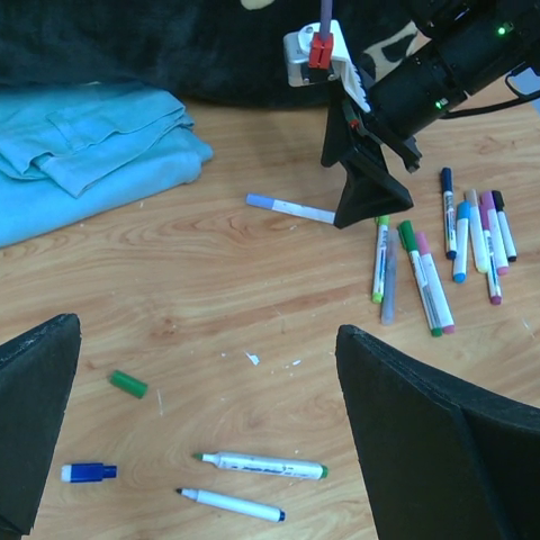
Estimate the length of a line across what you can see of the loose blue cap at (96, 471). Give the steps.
True size ~ 4.0 cm
Opposite edges: (61, 473), (117, 471)
Size in pixels = sqrt((117 - 61)**2 + (473 - 471)**2) = 56 px
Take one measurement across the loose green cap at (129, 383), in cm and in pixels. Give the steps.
True size ~ 3.3 cm
Opposite edges: (109, 374), (146, 392)
Size in pixels = sqrt((146 - 109)**2 + (392 - 374)**2) = 41 px
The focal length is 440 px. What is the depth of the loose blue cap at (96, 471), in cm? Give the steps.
Distance = focal length * true size / size in pixels = 440 * 4.0 / 56 = 31.4 cm
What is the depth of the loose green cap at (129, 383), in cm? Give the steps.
Distance = focal length * true size / size in pixels = 440 * 3.3 / 41 = 35.4 cm
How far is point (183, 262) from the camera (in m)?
0.433
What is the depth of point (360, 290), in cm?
46.5
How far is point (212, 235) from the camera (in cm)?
45.5
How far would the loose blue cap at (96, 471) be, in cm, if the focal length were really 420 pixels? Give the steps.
Distance = focal length * true size / size in pixels = 420 * 4.0 / 56 = 30.0 cm
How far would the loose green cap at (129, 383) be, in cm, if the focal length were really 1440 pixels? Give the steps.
Distance = focal length * true size / size in pixels = 1440 * 3.3 / 41 = 115.9 cm
